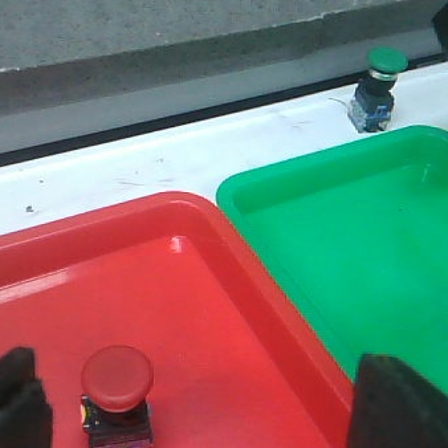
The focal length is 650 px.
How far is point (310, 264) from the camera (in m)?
0.520
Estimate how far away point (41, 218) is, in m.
0.532
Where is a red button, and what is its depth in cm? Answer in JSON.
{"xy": [118, 377], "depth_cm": 34.2}
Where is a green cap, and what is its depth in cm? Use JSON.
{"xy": [386, 58], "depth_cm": 61.9}
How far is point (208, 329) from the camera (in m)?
0.464
